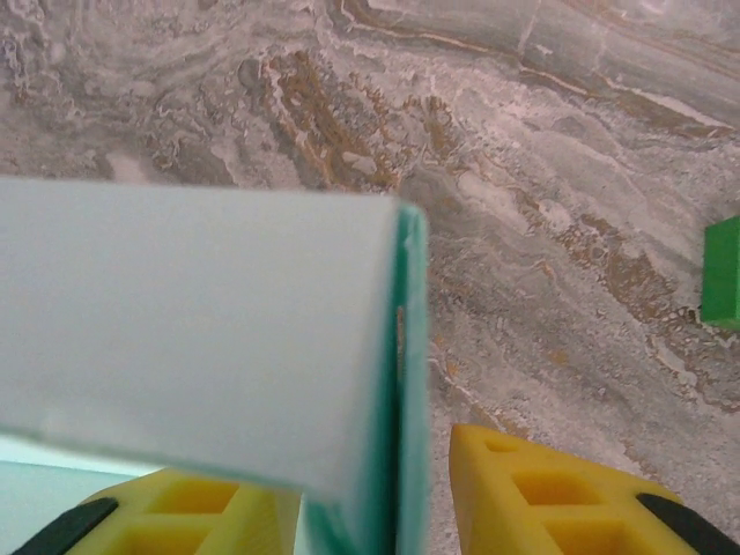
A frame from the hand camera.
the green block @ <720, 291> distance from fingertips: 19.1 centimetres.
